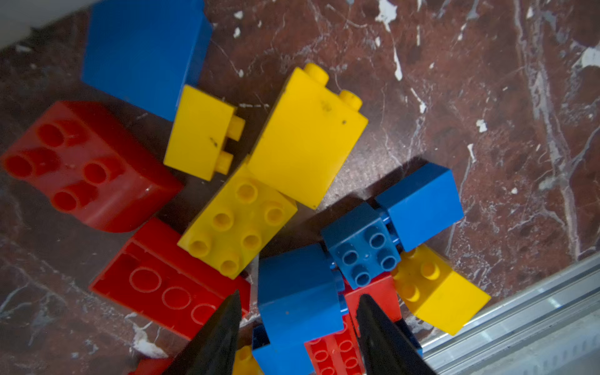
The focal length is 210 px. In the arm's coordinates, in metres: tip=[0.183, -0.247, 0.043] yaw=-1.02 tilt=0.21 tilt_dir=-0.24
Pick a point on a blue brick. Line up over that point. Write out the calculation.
Blue brick: at (298, 285)
Where the gripper would land: (295, 297)
Gap right in the image ≈ 0.003 m
Gap up in the image ≈ 0.003 m
Image right, in the arm's axes = (cos(yaw), sin(yaw)) = (cos(-1.02), sin(-1.02)) = (0.523, -0.852)
Image up, in the arm's axes = (-sin(yaw), cos(yaw)) = (0.852, 0.523)
Move = gap right × image right + gap up × image up = 0.003 × (0.523, -0.852) + 0.003 × (0.852, 0.523) = (0.004, -0.001) m
Goal = tip + move = (0.183, -0.247) + (0.004, -0.001) = (0.187, -0.248) m
Length of the move = √(0.004² + (-0.001)²) = 0.004 m
Lined up already (within 0.02 m)? 0.004 < 0.02, so yes
